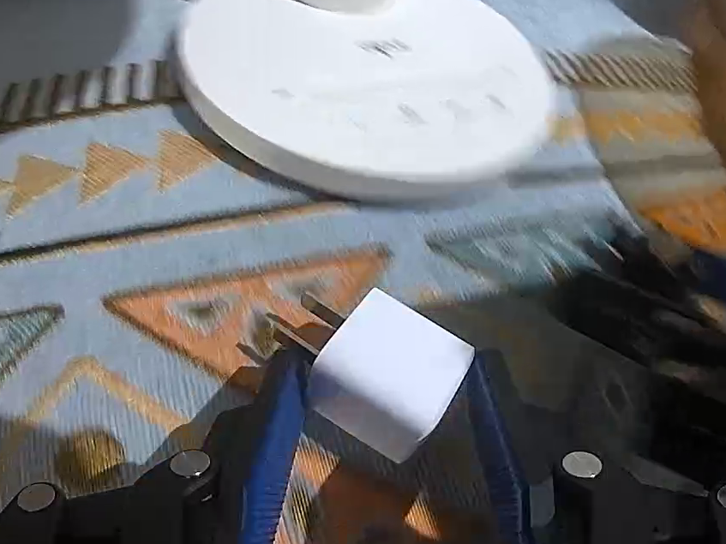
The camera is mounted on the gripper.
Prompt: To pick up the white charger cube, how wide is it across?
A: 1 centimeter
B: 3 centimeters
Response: B

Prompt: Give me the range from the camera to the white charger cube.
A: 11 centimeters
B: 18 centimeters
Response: A

